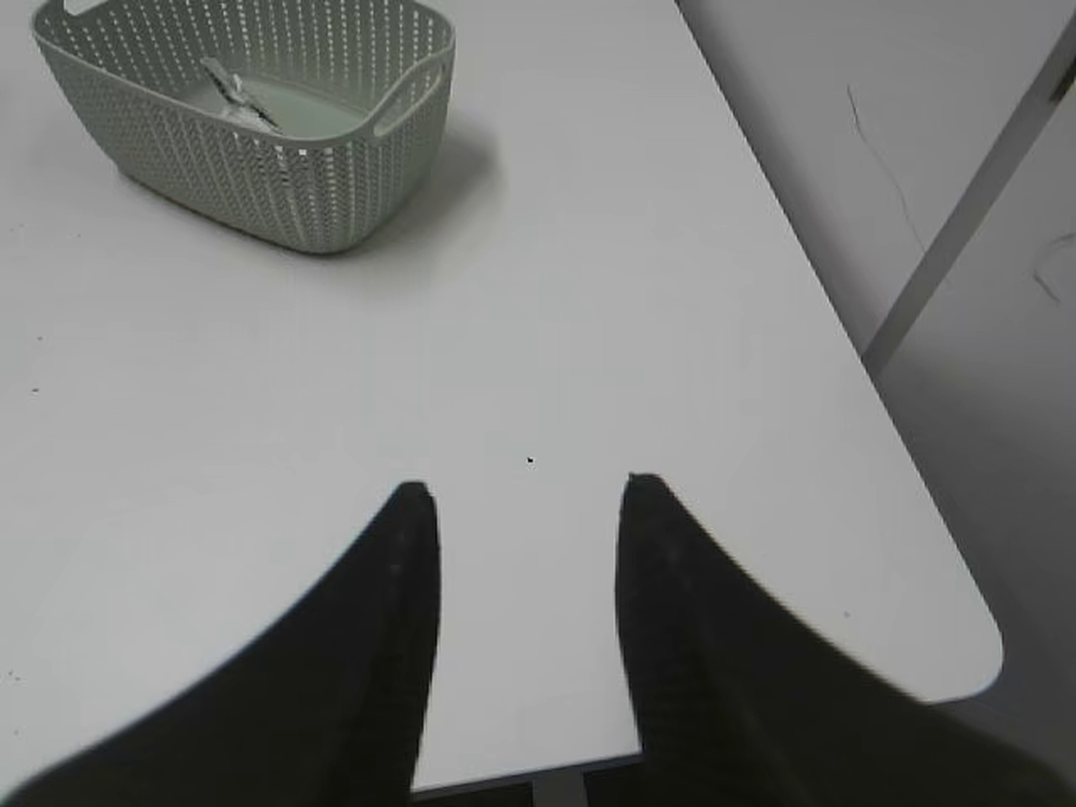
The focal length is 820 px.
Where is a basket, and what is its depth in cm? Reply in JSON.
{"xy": [271, 160], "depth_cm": 40.1}
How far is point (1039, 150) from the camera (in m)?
0.35
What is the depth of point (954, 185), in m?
0.40
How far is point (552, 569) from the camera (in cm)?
36.2
